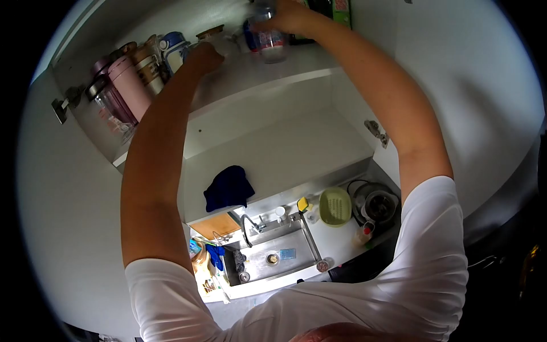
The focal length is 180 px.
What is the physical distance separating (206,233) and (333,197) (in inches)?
42.17

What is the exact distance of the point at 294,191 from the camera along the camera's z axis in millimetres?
1397

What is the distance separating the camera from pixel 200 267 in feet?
3.576

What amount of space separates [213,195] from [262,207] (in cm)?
91.1

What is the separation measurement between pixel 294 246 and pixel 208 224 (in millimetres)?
759

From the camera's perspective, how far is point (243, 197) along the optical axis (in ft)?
1.778

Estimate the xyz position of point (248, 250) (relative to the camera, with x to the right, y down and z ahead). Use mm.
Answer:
(-337, 728, 1486)

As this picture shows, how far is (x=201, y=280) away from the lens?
1101 millimetres

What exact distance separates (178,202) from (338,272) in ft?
5.483

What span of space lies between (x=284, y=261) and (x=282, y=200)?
1.768 ft

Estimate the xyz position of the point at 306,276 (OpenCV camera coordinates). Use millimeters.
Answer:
(150, 720, 1059)

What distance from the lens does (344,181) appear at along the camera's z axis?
143.7 cm

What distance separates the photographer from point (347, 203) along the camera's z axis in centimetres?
128.4

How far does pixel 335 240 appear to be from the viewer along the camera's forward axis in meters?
1.200

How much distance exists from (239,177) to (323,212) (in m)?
0.915

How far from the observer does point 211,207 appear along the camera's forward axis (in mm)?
541

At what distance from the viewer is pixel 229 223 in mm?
1227

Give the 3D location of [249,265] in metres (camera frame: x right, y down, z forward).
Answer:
(-0.312, 0.824, 1.373)
